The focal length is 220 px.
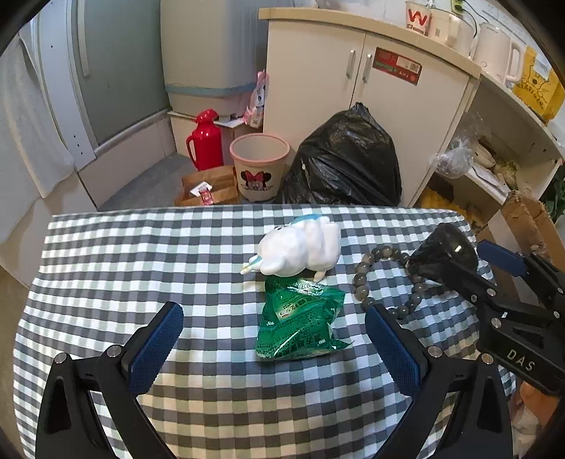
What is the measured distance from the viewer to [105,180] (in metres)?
0.846

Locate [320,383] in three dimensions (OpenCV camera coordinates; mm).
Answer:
(28, 105, 125)

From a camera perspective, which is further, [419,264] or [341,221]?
[341,221]

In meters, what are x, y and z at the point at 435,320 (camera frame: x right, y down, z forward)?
(0.146, 0.083, 0.159)

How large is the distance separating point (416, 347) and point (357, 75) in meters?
0.751

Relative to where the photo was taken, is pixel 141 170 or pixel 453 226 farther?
pixel 141 170

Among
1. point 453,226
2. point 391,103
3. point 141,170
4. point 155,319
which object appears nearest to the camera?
point 155,319

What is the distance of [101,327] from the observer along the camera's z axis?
125 mm

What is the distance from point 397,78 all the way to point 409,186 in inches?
15.26

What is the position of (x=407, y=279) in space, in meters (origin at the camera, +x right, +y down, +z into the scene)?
(0.124, 0.047, 0.190)

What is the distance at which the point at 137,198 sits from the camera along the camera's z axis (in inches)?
36.49

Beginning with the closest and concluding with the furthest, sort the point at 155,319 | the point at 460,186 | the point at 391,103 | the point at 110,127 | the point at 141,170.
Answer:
the point at 155,319 → the point at 391,103 → the point at 110,127 → the point at 460,186 → the point at 141,170

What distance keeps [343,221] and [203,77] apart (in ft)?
2.882

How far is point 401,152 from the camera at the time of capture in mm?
648

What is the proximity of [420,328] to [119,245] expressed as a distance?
291 millimetres

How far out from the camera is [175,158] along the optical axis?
1.141 m

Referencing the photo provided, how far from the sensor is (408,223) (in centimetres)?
23.0

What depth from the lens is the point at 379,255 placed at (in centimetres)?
19.7

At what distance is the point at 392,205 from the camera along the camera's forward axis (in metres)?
0.647

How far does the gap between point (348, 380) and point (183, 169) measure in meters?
1.200

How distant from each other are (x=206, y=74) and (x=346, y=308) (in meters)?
0.944

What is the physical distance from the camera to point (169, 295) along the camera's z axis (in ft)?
0.510

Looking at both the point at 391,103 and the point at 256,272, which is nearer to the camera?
the point at 256,272
